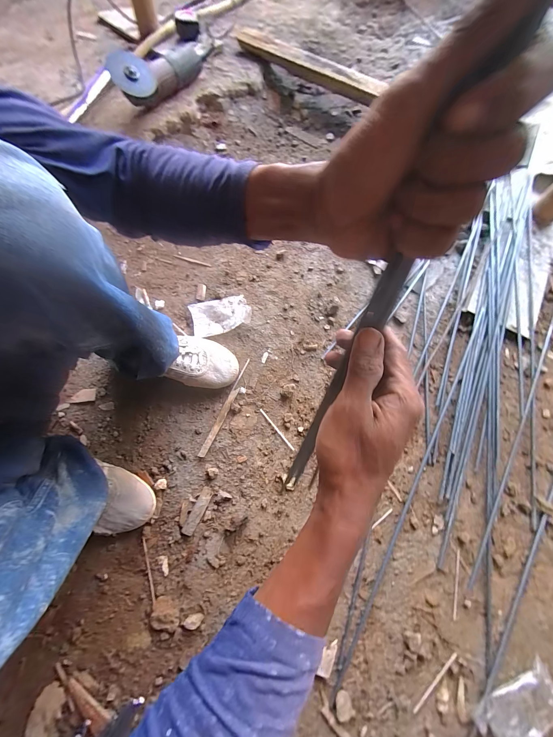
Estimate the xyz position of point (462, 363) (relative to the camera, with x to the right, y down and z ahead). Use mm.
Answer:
(410, -11, 590)

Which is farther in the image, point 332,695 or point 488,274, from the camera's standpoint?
point 488,274

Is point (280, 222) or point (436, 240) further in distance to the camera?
point (280, 222)

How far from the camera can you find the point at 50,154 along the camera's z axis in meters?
0.207

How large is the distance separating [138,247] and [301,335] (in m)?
0.457

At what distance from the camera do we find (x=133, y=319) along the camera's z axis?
0.275 m

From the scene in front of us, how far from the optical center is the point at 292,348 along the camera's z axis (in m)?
0.611

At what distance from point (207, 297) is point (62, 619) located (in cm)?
64.7

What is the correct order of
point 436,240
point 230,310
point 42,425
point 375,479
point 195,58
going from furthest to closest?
point 195,58 > point 230,310 > point 42,425 > point 375,479 > point 436,240

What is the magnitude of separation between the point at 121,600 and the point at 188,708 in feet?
1.376

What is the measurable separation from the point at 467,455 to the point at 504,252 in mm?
489

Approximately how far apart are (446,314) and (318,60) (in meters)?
0.790

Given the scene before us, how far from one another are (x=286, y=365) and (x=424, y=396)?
1.004 ft

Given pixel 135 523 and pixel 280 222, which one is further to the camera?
pixel 135 523

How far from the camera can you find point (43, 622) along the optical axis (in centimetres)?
44.5

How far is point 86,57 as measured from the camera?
77.5 cm

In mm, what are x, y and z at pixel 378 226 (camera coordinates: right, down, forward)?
(69, -96, 181)

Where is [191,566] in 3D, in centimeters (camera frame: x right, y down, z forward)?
(-15.3, 35.9, 48.4)

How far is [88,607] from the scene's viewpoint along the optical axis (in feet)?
1.500

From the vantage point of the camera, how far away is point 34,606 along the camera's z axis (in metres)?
0.234

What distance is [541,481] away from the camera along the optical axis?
52.1cm

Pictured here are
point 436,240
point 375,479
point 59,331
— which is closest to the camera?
point 436,240

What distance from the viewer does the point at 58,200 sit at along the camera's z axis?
173mm
